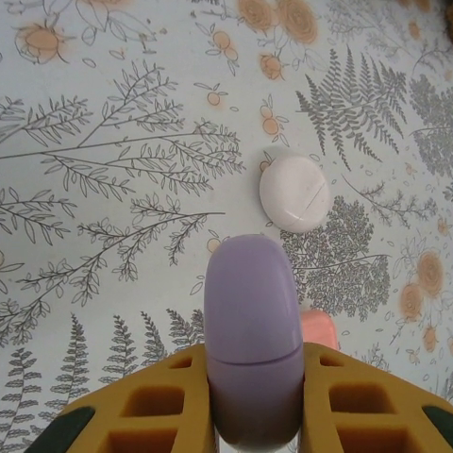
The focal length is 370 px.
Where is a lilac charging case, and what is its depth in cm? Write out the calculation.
Position in the image: (252, 330)
Edges: (206, 345), (302, 340)
Size in the image = √((302 − 206)² + (345 − 340)²) = 96 px
Actual size ≈ 1.9 cm
Depth = focal length × actual size ÷ size in the image = 370 × 1.9 ÷ 96 = 7.3 cm
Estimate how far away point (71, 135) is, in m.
0.171
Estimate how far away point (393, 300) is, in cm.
28.9
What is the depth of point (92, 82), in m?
0.181
